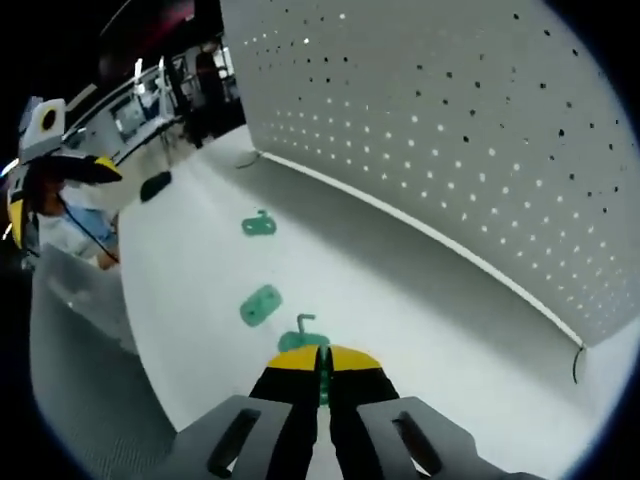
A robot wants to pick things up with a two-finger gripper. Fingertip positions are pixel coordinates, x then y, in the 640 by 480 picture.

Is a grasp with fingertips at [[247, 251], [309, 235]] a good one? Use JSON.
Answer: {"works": false, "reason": "misses"}

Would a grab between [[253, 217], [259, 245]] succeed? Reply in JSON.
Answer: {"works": true}

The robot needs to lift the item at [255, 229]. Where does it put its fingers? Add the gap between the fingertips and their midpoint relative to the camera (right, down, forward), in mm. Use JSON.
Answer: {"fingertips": [[232, 230], [292, 227]], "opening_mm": 83, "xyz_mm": [-79, -23, 257]}

